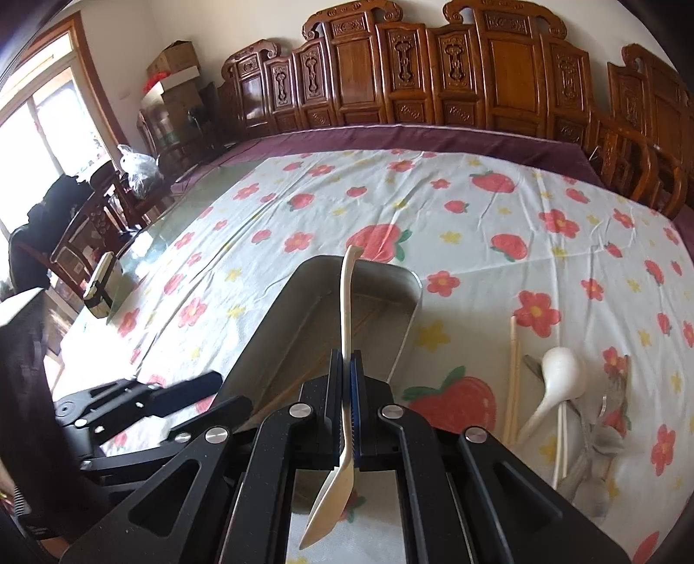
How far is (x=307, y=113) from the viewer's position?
1.167 metres

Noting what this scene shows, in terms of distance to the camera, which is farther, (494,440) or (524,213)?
(524,213)

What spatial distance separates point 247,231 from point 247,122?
1428 millimetres

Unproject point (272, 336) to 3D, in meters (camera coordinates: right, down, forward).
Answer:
(-0.067, 0.040, 0.237)

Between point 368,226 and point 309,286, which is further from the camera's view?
point 368,226

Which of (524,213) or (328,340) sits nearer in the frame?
(328,340)

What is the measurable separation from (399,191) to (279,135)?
4.034ft

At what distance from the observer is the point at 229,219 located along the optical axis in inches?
19.08

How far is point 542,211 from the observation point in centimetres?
30.7

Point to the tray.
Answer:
(410, 313)

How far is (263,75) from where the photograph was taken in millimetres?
1106

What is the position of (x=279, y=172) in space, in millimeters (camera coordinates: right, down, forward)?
(-157, -287, 578)

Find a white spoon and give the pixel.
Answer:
(347, 303)

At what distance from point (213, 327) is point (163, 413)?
19.0 centimetres

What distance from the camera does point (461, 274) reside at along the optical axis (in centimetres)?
27.2

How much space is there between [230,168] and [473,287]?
79.9 cm

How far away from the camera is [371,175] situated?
1.502ft

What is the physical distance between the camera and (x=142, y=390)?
0.126 m

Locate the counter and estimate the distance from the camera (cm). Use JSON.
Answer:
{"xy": [477, 226], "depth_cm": 31.5}

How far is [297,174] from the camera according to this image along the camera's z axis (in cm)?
53.8
